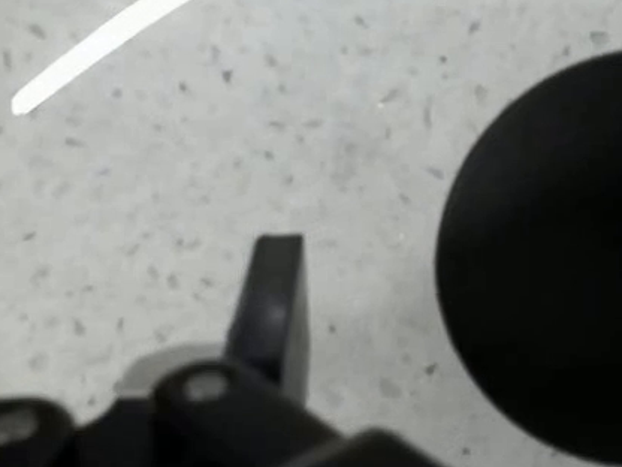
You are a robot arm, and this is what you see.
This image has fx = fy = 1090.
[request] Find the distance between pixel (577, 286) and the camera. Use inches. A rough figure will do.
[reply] 6 inches
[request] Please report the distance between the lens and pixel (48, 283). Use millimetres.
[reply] 220 millimetres
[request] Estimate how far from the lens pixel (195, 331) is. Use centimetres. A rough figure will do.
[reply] 22 centimetres
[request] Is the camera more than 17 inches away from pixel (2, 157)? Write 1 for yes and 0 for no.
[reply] 0
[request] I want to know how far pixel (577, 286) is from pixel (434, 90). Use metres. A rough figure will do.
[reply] 0.07 metres
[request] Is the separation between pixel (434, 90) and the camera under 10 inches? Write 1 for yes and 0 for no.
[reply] 1
